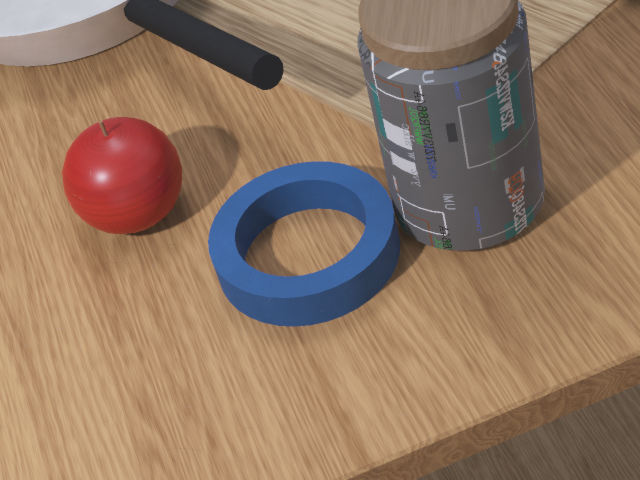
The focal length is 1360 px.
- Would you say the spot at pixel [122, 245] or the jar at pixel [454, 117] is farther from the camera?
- The spot at pixel [122, 245].
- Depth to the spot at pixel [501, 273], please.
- 74.8 centimeters.
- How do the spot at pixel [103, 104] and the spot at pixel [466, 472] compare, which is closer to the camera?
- The spot at pixel [103, 104].
